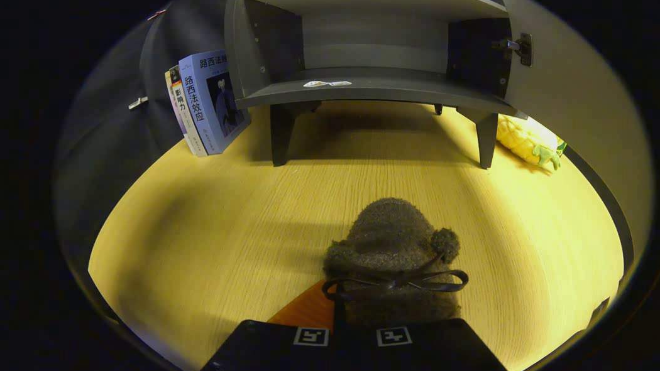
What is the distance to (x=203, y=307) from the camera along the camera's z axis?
148 mm

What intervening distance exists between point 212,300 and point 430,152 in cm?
38.1

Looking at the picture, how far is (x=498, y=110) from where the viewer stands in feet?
0.592

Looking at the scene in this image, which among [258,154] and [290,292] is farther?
[258,154]

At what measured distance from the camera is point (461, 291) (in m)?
0.137

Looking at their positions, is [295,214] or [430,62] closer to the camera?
[295,214]

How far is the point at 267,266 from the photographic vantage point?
18.8cm

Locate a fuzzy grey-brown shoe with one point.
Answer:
(391,253)

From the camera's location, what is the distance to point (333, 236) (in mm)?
208

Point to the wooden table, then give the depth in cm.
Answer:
(199, 234), 22.7 cm

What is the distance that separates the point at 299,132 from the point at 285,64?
0.530 ft

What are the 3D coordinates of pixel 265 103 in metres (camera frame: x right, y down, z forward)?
(-0.080, -0.114, 0.223)

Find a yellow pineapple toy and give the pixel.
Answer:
(530, 140)

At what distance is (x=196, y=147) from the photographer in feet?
1.214

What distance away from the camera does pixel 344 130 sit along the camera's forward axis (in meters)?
0.379

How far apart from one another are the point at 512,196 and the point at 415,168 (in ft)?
0.525

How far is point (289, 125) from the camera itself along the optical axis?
313mm

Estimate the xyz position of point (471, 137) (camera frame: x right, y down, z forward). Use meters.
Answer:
(0.278, -0.115, 0.332)

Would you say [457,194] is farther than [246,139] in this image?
No

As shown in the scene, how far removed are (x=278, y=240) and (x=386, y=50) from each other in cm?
49.9

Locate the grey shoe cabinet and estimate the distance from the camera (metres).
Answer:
(370, 40), 0.361 metres
